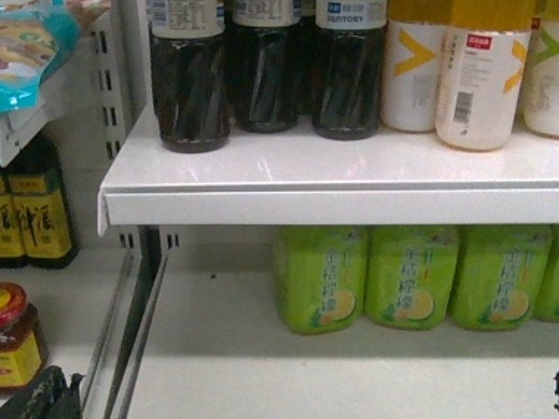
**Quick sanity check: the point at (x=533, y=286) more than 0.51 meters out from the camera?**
yes

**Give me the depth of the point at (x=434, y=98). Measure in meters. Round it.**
0.56 meters

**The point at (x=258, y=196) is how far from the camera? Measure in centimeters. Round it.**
48 centimeters

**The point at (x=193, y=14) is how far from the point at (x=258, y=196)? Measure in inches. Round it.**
6 inches

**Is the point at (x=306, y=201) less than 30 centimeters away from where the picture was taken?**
no

